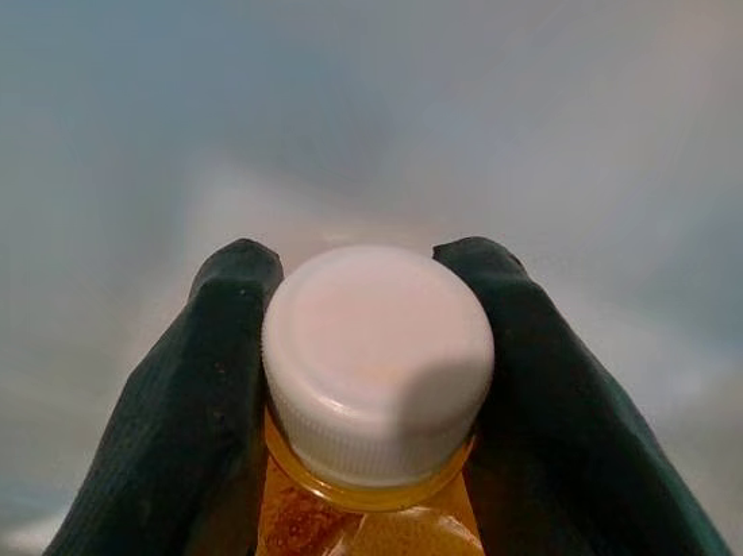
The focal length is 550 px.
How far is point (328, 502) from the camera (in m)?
0.068
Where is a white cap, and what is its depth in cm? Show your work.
Pixel: (378, 346)
Edges: (377, 246), (377, 486)
Size in the image = 486 − 246 = 240 px
True size ≈ 3.0 cm
Depth = focal length × true size / size in the image = 550 × 3.0 / 240 = 6.9 cm
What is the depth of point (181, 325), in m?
0.067
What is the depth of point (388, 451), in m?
0.060
